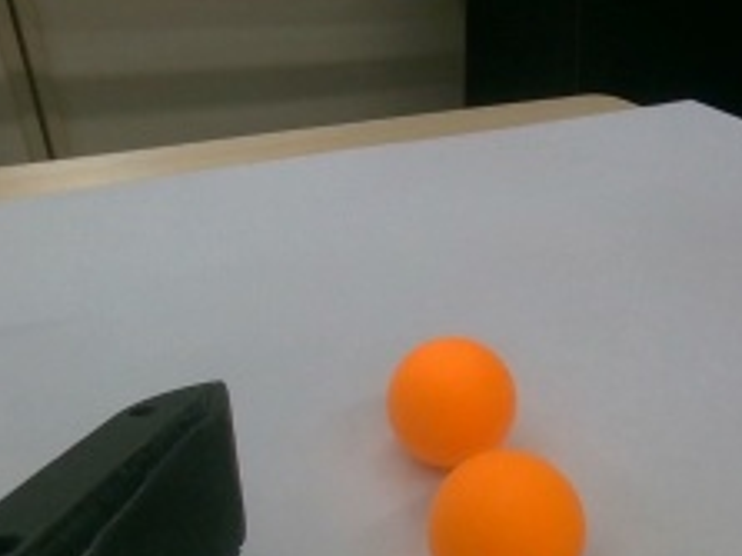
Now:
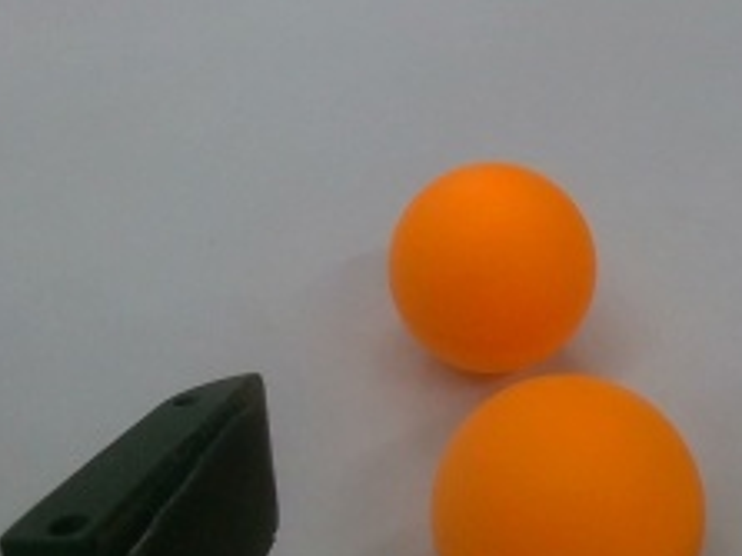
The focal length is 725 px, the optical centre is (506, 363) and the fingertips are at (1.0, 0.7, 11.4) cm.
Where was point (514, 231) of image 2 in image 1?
[461, 374]
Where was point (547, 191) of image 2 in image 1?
[484, 351]
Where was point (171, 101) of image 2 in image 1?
[213, 302]
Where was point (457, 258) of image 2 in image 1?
[430, 390]
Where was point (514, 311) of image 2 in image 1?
[467, 420]
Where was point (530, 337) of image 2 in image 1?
[478, 437]
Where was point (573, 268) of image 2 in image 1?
[502, 394]
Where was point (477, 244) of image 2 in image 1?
[442, 382]
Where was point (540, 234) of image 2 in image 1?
[479, 375]
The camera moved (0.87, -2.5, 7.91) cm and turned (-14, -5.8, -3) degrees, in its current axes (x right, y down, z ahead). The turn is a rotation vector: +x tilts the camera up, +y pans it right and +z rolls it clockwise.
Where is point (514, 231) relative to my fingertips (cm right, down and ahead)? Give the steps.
In image 1: (461, 374)
Lens distortion: small
Corrected for the turn = (461, 374) rotated by (14, 5.8, 3) degrees = (539, 193)
Shift in y = 193 - 231 = -38 px
Pixels from centre = 193 - 363 = -170 px
Depth = (focal length · move down - pixels from centre · move ahead) / shift = (725 · (-2.5) - (-170) · 7.91) / (-38) = (-1812.5 - (-1344.7)) / (-38) = -467.8 / (-38) = 12.3 cm
Right of the camera = (x - centre x) · depth / focal length = (514 - 506) · 12.3 / 725 = 0.1 cm
Down from the camera = (y - centre y) · depth / focal length = (231 - 363) · 12.3 / 725 = -2.2 cm
From the fingertips = (right, down, depth) - fingertips = (0.1, -2.2, 12.3) - (1.0, 0.7, 11.4) = (-0.9, -2.9, 0.9) cm
Between the fingers? no
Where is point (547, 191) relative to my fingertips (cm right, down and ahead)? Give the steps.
In image 1: (484, 351)
Lens distortion: small
Corrected for the turn = (484, 351) rotated by (14, 5.8, 3) degrees = (564, 170)
Shift in y = 170 - 191 = -21 px
Pixels from centre = 170 - 363 = -193 px
Depth = (focal length · move down - pixels from centre · move ahead) / shift = (725 · (-2.5) - (-193) · 7.91) / (-21) = (-1812.5 - (-1526.63)) / (-21) = -285.87 / (-21) = 13.6 cm
Right of the camera = (x - centre x) · depth / focal length = (547 - 506) · 13.6 / 725 = 0.8 cm
Down from the camera = (y - centre y) · depth / focal length = (191 - 363) · 13.6 / 725 = -3.2 cm
From the fingertips = (right, down, depth) - fingertips = (0.8, -3.2, 13.6) - (1.0, 0.7, 11.4) = (-0.2, -3.9, 2.2) cm
Between the fingers? no
